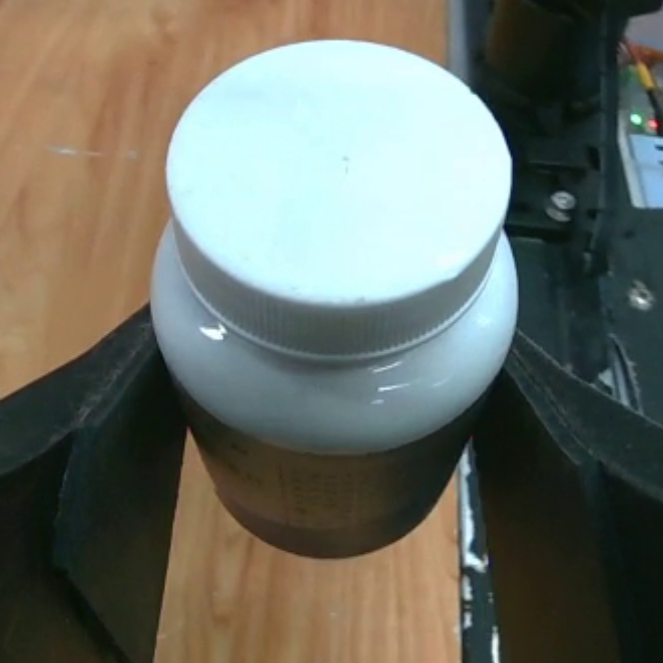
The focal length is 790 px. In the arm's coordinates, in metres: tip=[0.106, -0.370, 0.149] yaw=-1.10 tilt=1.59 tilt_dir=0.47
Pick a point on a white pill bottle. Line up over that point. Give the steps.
White pill bottle: pixel (336, 276)
Where the gripper would land: (334, 319)
Gap right in the picture ≈ -0.002 m
Gap up in the picture ≈ -0.038 m, ignoring height (the point only appears above the landing spot because of the viewpoint)
Picture right, in the arm's axes = (cos(yaw), sin(yaw)) = (cos(-1.10), sin(-1.10)) = (0.454, -0.891)
Picture up, in the arm's axes = (-sin(yaw), cos(yaw)) = (0.891, 0.454)
Move = gap right × picture right + gap up × picture up = -0.002 × (0.454, -0.891) + (-0.038) × (0.891, 0.454) = (-0.035, -0.015) m
Goal = tip + move = (0.106, -0.370) + (-0.035, -0.015) = (0.071, -0.385) m
Length of the move = √((-0.035)² + (-0.015)²) = 0.038 m
Lined up before moving (within 0.02 m)? 0.038 ≥ 0.02, so no
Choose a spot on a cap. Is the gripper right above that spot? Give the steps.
Cap: pixel (340, 173)
Where the gripper would land: (334, 319)
Gap right in the picture ≈ -0.002 m
Gap up in the picture ≈ -0.026 m, ignoring height (the point only appears above the landing spot because of the viewpoint)
Picture right, in the arm's axes = (cos(yaw), sin(yaw)) = (cos(-1.10), sin(-1.10)) = (0.454, -0.891)
Picture up, in the arm's axes = (-sin(yaw), cos(yaw)) = (0.891, 0.454)
Move = gap right × picture right + gap up × picture up = -0.002 × (0.454, -0.891) + (-0.026) × (0.891, 0.454) = (-0.024, -0.010) m
Goal = tip + move = (0.106, -0.370) + (-0.024, -0.010) = (0.082, -0.380) m
Length of the move = √((-0.024)² + (-0.010)²) = 0.026 m
Lined up (within 0.02 m)? 0.026 ≥ 0.02, so no
